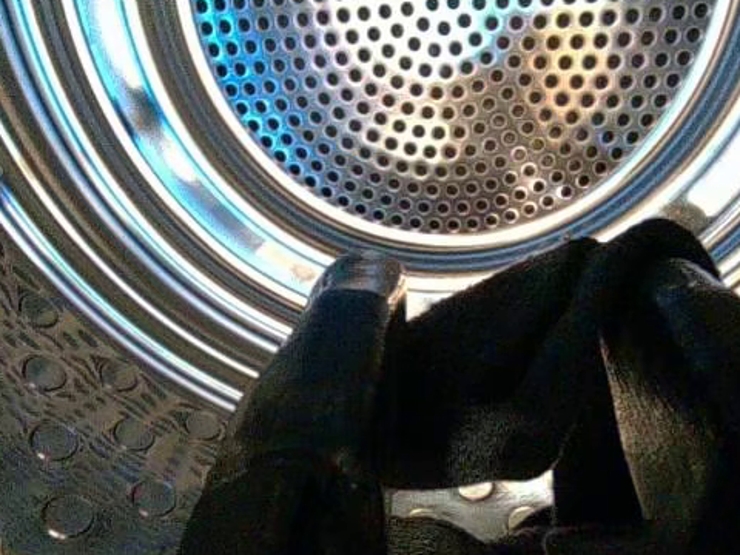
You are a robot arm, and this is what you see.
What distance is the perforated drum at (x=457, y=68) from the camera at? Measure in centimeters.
41.6 cm
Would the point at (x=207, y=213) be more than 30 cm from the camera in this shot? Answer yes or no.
yes
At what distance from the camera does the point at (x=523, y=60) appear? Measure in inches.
16.1 in
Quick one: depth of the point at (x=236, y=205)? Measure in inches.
17.9 in
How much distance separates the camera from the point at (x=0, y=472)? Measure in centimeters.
26.7 cm
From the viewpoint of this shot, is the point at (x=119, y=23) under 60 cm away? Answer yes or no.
yes
